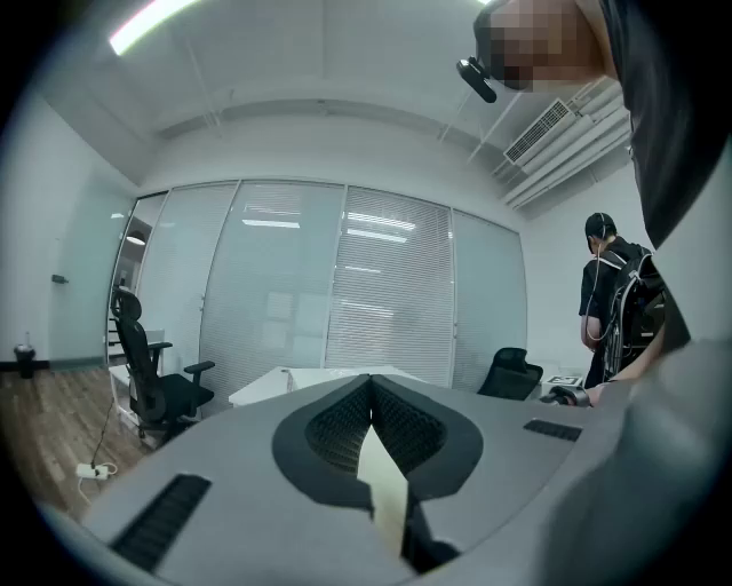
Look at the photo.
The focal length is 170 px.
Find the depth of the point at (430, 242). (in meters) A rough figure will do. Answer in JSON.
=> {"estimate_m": 1.45}
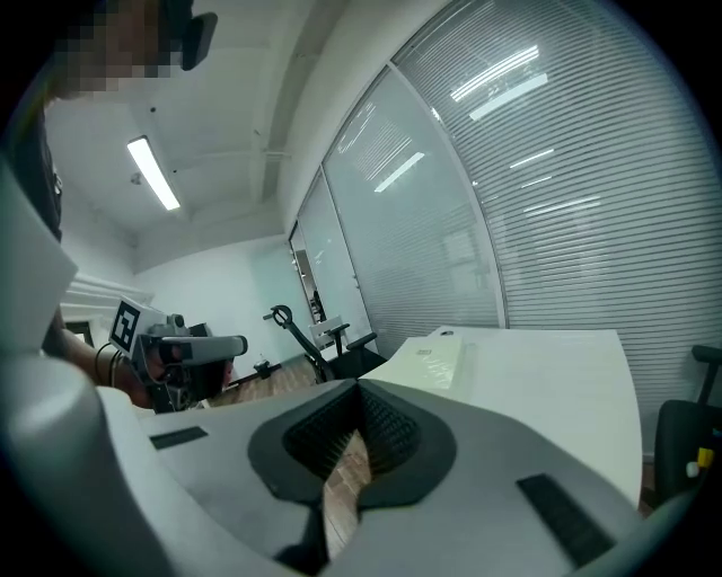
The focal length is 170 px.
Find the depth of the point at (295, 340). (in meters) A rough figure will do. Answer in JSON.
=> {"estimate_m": 2.96}
